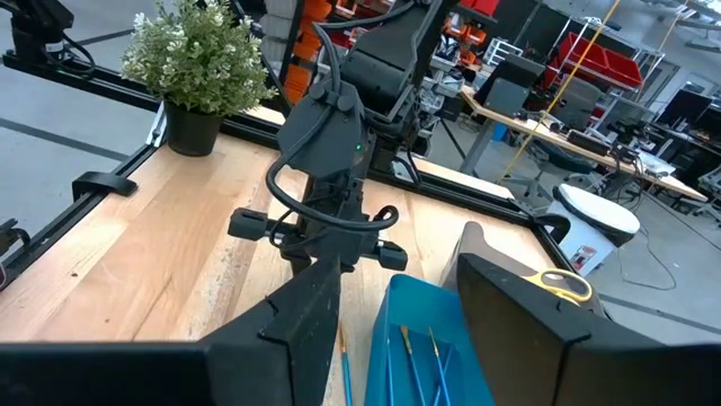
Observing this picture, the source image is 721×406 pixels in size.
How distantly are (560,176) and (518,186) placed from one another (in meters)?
0.379

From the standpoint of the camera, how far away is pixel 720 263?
12.703 feet

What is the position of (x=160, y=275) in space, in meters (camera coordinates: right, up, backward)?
(-0.206, -0.073, -0.369)

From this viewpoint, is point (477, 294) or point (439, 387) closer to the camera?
point (477, 294)

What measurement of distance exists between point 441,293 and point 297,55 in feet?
8.439

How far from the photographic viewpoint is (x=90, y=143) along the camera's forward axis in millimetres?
1841

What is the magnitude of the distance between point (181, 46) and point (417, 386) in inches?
18.34

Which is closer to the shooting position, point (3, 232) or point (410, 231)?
point (3, 232)

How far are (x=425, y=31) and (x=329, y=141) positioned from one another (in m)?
0.180

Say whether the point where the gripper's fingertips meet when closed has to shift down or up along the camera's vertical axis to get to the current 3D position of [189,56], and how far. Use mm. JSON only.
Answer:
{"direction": "up", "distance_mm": 198}

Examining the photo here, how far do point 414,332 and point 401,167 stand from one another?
39.1cm

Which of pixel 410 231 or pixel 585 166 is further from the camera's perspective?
pixel 585 166

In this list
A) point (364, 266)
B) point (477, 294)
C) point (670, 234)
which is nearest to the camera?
point (477, 294)

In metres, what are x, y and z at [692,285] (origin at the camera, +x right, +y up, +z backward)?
(2.866, -0.712, -3.121)

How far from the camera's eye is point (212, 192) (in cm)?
50.7

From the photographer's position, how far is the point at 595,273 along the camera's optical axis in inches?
105.66

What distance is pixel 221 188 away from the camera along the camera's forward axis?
52.1 centimetres

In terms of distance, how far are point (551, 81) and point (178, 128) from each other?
166.75 inches

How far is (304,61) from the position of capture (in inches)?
103.49

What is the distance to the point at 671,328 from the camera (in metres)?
2.435

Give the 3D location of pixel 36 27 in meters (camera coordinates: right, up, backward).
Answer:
(-0.502, 0.272, -0.556)

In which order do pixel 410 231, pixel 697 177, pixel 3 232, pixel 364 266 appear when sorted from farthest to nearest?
pixel 697 177 > pixel 410 231 > pixel 364 266 > pixel 3 232

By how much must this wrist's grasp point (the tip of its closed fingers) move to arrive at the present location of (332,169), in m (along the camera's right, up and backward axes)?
(-0.033, 0.045, -0.171)

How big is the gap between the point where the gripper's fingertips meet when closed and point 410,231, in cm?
50.4

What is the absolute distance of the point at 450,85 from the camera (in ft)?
7.125

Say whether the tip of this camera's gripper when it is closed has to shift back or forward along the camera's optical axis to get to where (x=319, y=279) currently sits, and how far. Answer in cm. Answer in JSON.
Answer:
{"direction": "back", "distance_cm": 2.5}

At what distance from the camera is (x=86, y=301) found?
319 millimetres
